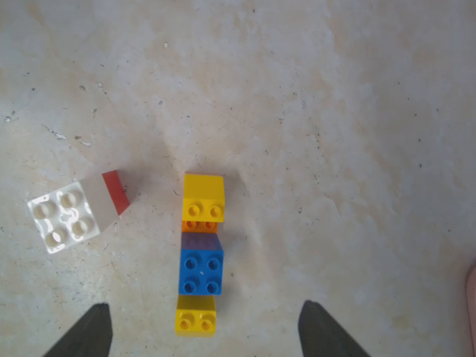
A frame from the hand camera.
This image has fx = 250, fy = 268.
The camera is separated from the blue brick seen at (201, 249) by 183 mm.
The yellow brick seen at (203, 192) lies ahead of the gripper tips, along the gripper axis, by 98 mm.
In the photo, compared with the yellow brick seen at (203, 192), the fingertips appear lower.
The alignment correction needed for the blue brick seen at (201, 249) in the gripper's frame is 6 mm left and 47 mm down.
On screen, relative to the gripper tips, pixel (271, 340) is lower.
